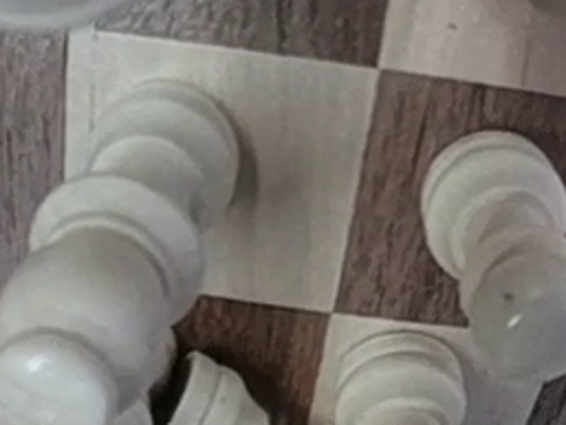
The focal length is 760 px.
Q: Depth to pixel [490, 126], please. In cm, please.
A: 7.8cm
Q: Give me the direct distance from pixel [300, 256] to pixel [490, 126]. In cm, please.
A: 2.6cm
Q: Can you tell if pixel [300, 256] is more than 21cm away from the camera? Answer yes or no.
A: no
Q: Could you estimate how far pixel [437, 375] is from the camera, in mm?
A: 88mm
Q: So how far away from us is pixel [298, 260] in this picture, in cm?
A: 8.7cm
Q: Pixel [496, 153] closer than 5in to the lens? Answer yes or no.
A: yes
